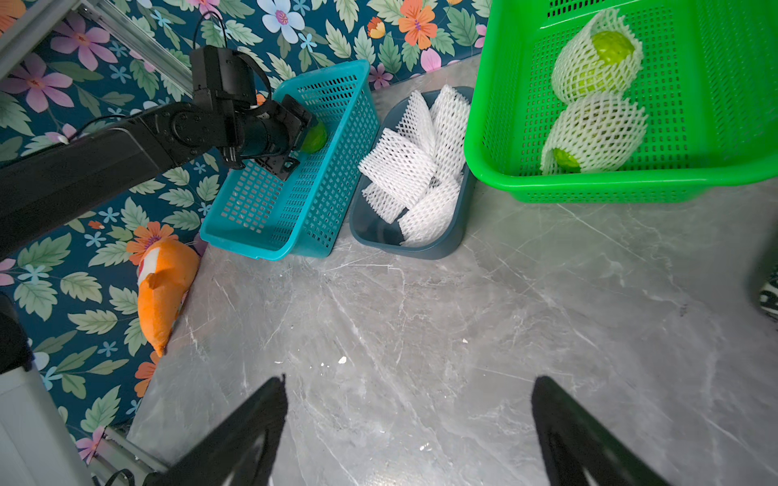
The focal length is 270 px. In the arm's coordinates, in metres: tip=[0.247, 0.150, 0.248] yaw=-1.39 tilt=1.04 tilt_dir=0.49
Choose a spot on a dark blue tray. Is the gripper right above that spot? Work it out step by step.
Dark blue tray: pixel (374, 231)
Where the gripper would land: (510, 397)
Gap right in the image ~ -0.160 m
Gap up in the image ~ 0.212 m
Image right, in the arm's axes = (cos(yaw), sin(yaw)) = (cos(-1.39), sin(-1.39)) = (0.180, -0.984)
Image up, in the arm's axes = (-sin(yaw), cos(yaw)) = (0.984, 0.180)
Move = gap right * image right + gap up * image up = -0.160 * (0.180, -0.984) + 0.212 * (0.984, 0.180) = (0.180, 0.196) m
Goal = tip + move = (0.247, 0.150) + (0.180, 0.196) = (0.427, 0.346) m
Length of the move = sqrt(0.180**2 + 0.196**2) = 0.266 m
Lined up (within 0.02 m)? 0.266 >= 0.02, so no
